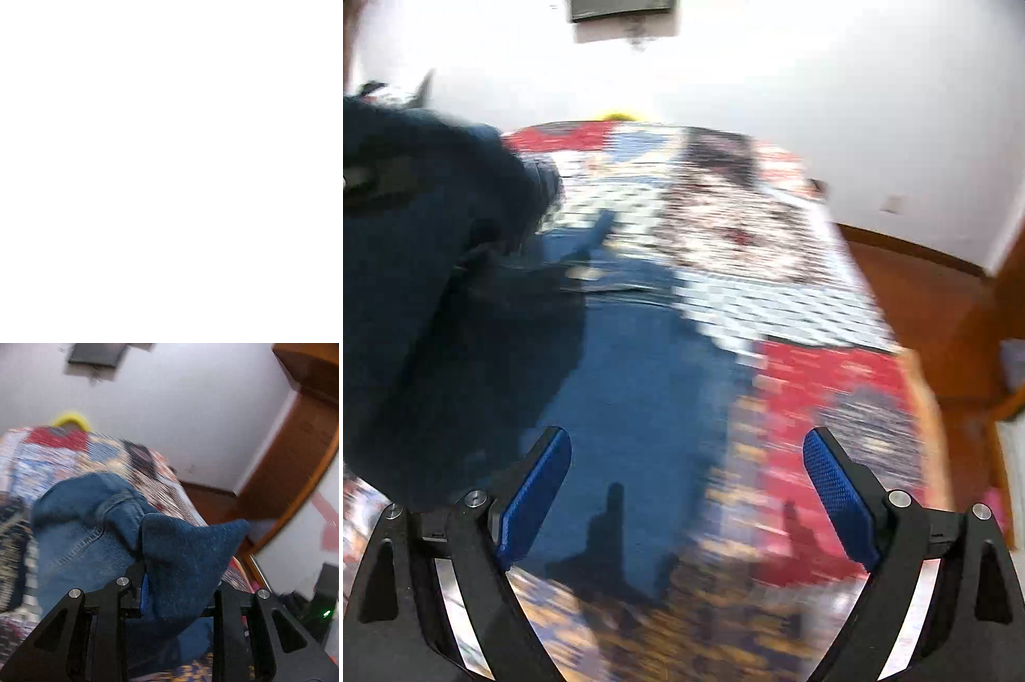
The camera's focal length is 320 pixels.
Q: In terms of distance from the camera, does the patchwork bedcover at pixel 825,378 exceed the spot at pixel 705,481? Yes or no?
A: Yes
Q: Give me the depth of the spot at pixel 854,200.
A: Roughly 126.3 centimeters
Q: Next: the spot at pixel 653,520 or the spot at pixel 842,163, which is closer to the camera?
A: The spot at pixel 653,520
